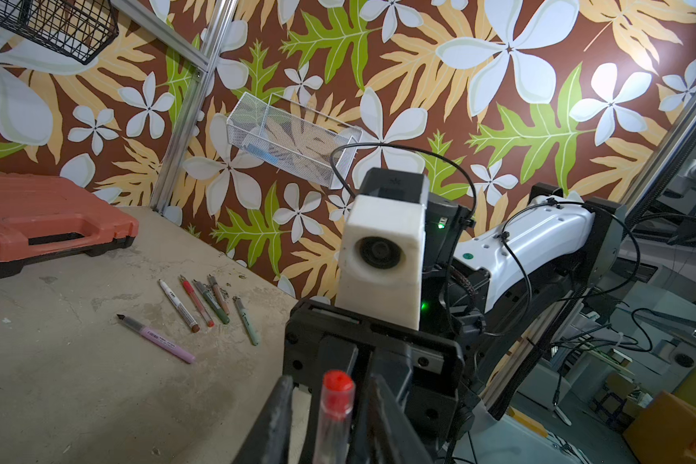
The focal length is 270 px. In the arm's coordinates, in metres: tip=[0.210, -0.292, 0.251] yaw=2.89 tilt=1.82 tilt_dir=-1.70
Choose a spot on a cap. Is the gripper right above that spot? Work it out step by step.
Cap: pixel (336, 388)
Spot straight below the gripper: (292, 462)
Error right in the picture: about -0.003 m
Error up in the picture: about -0.013 m (as if seen from straight overhead; perspective puts the point's pixel above the landing spot)
Picture right, in the arm's axes = (cos(yaw), sin(yaw)) = (cos(2.89), sin(2.89)) = (-0.969, 0.249)
Picture up, in the arm's axes = (-sin(yaw), cos(yaw)) = (-0.249, -0.969)
Move = error right * picture right + error up * picture up = -0.003 * (-0.969, 0.249) + (-0.013) * (-0.249, -0.969) = (0.006, 0.012) m
Target = tip + move = (0.210, -0.292) + (0.006, 0.012) = (0.216, -0.280) m
Distance to move = sqrt(0.006^2 + 0.012^2) = 0.013 m
Lined up (within 0.02 m)? 0.013 < 0.02, so yes
